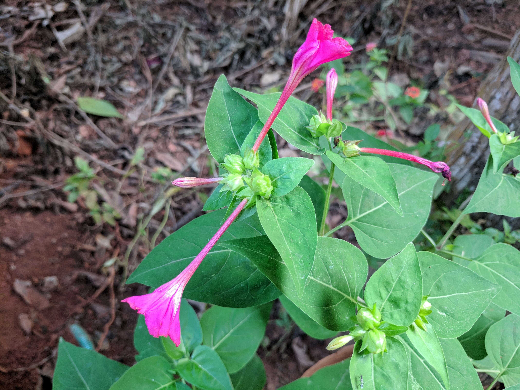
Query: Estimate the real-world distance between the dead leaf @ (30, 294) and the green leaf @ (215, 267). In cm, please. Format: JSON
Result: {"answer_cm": 15.8}
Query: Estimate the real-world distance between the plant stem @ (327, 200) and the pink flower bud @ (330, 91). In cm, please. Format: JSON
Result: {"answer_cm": 4.0}
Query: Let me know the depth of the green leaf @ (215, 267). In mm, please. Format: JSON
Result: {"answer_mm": 126}
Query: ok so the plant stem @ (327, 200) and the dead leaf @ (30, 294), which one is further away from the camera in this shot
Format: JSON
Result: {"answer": "dead leaf"}
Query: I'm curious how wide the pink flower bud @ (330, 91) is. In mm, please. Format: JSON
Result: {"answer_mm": 3}
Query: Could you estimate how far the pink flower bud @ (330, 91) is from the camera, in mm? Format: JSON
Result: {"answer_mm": 128}
